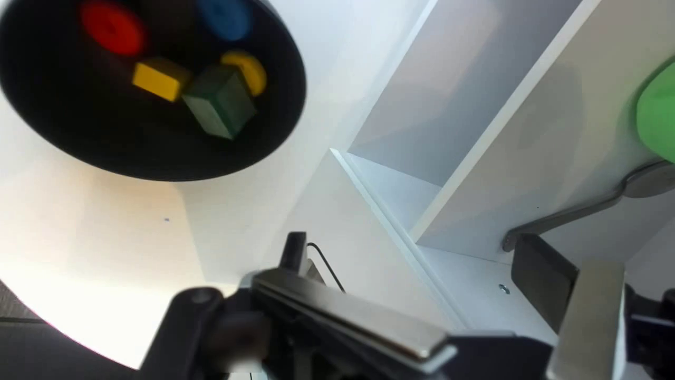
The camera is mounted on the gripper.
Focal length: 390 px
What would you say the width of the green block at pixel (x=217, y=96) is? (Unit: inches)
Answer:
~1.7 in
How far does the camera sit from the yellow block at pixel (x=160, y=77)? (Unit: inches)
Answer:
~10.6 in
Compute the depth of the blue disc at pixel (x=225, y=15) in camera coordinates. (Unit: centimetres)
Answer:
~27.1 cm
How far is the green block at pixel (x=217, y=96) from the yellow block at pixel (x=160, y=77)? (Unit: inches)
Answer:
~1.6 in
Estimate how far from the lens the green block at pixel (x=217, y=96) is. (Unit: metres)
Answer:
~0.270 m
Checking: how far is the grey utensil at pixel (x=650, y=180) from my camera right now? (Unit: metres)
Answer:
~0.275 m
